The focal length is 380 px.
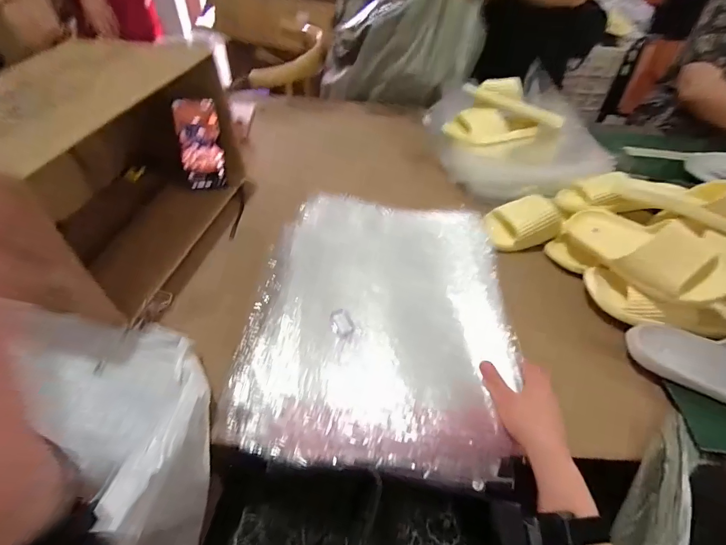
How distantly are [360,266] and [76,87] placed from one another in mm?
520

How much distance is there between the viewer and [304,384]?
0.463m

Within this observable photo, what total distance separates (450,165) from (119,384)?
28.72 inches

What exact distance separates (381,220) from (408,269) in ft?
0.368

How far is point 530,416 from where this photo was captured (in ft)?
1.416

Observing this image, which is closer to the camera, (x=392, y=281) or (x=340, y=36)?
(x=392, y=281)

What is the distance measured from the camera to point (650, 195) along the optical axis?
0.683m

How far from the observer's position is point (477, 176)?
0.826 m

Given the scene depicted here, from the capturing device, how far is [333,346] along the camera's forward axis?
507 millimetres

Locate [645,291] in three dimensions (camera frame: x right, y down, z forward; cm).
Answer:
(43.8, 2.9, 59.1)

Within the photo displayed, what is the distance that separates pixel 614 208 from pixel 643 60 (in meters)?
1.218

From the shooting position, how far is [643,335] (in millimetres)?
573

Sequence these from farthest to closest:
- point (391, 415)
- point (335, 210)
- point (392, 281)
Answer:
point (335, 210) → point (392, 281) → point (391, 415)

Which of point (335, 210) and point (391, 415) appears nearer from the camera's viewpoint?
point (391, 415)

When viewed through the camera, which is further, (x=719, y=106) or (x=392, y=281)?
(x=719, y=106)

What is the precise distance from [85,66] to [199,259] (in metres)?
0.384

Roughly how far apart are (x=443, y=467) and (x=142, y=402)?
38.1cm

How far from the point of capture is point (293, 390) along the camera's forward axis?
18.02 inches

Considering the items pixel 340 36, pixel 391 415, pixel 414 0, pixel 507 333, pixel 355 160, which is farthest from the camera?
pixel 340 36

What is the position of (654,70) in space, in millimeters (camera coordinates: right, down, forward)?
(1120, -775, 1466)

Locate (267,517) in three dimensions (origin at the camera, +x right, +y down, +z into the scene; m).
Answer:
(-0.127, 0.326, 0.508)

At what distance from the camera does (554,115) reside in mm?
920

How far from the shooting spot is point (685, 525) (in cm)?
43.5
